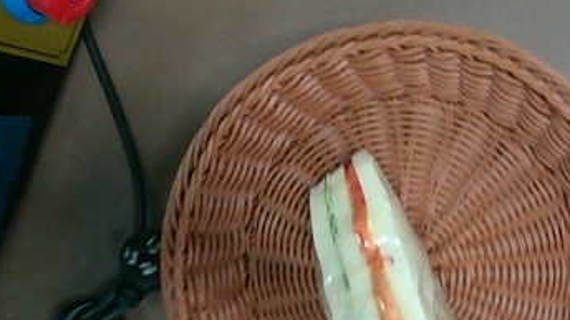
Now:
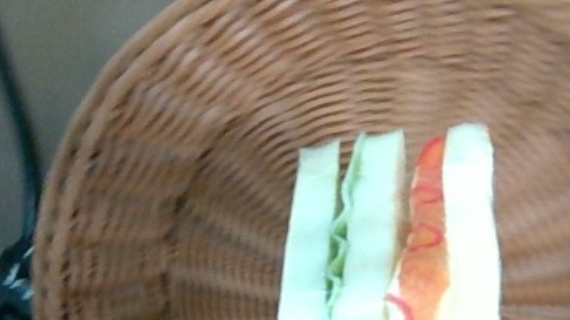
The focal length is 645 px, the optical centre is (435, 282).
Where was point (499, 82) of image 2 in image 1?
[486, 113]
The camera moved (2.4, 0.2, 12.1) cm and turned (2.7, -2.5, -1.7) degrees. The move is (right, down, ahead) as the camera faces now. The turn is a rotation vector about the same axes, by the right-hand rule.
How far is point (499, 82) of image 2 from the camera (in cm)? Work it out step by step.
In image 1: (486, 113)
Lens distortion: small
Without the rotation = (486, 113) rotated by (-2.7, 2.5, 1.7) degrees = (518, 146)
Disparity in y = 146 − 82 = 64 px
Pixels from centre = 146 − 282 = -136 px
Depth = (focal length × move down − pixels from centre × move ahead) / disparity = (645 × 0.2 − (-136) × 12.1) / 64 = (129 − (-1645.6)) / 64 = 1774.6 / 64 = 27.7 cm
